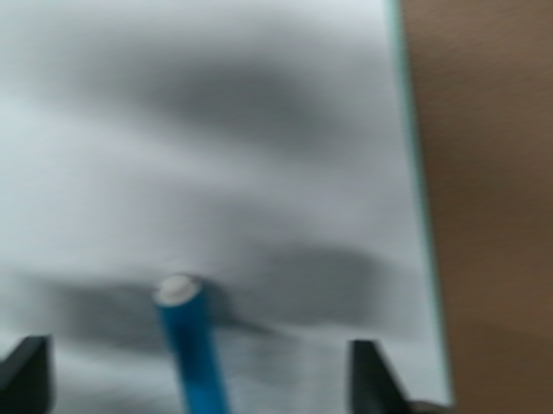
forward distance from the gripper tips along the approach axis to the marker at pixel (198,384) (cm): 2
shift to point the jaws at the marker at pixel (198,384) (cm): 0 to the left, 2 down
